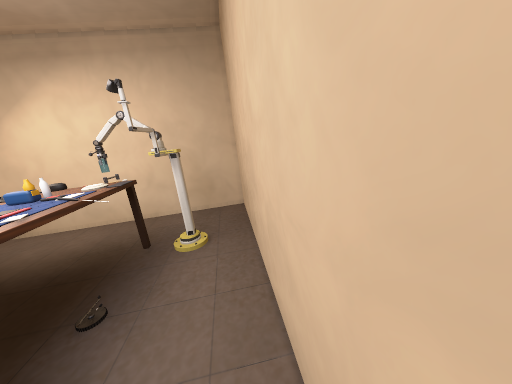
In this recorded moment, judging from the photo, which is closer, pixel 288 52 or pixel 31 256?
pixel 288 52

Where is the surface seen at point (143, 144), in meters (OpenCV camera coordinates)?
(-1.677, -0.708, 2.867)

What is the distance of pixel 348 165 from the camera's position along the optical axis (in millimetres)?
290

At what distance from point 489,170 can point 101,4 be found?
3.316 m

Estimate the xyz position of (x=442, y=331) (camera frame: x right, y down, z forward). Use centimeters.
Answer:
(17.9, 13.4, 18.5)

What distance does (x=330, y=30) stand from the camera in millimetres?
284

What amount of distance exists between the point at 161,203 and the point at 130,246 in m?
0.994

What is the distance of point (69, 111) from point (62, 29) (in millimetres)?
954

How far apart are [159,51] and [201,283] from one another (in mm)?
3001

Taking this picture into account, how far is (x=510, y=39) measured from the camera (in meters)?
0.116

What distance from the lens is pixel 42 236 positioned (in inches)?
113.28

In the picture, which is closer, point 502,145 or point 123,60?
point 502,145

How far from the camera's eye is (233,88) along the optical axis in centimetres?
201.2

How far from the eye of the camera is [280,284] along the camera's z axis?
101.5cm

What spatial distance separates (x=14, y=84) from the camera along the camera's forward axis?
2470 millimetres

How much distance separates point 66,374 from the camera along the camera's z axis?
3.132ft

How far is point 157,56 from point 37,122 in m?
1.849

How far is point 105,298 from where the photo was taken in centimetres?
144.3

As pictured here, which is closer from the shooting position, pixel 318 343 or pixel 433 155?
pixel 433 155

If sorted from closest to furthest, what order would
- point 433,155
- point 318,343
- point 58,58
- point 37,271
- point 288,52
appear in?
point 433,155
point 288,52
point 318,343
point 37,271
point 58,58

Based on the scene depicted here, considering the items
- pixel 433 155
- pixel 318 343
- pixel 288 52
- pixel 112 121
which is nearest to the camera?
pixel 433 155

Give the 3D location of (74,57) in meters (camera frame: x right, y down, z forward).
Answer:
(-2.360, -1.749, 2.500)

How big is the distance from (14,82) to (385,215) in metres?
4.197
